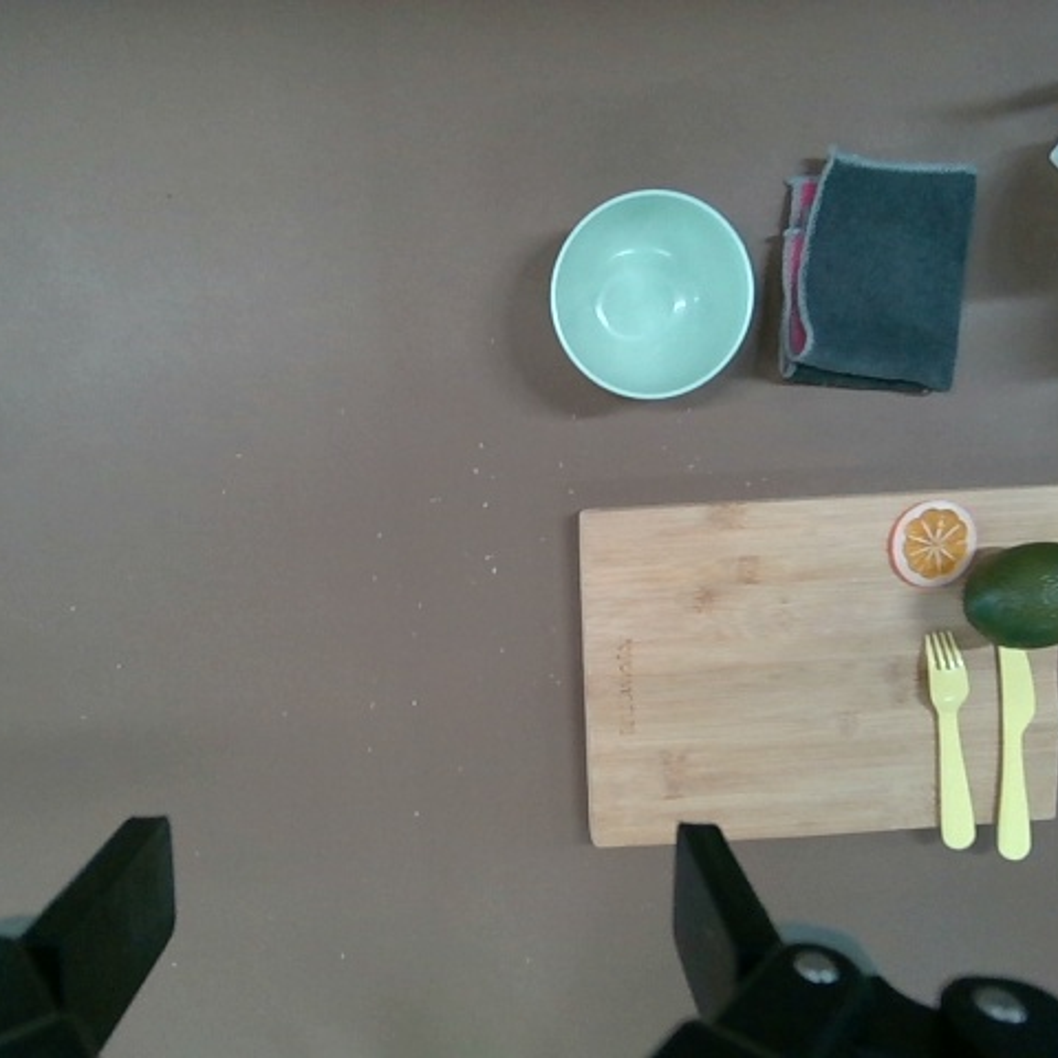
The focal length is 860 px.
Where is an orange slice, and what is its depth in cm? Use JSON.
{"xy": [935, 534], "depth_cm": 55.8}
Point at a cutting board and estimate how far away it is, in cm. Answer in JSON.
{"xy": [759, 706], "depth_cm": 58.0}
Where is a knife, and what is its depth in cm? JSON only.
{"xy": [1019, 693], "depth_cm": 57.6}
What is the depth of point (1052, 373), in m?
0.56
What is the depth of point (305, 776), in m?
0.60
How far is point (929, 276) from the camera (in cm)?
53.3
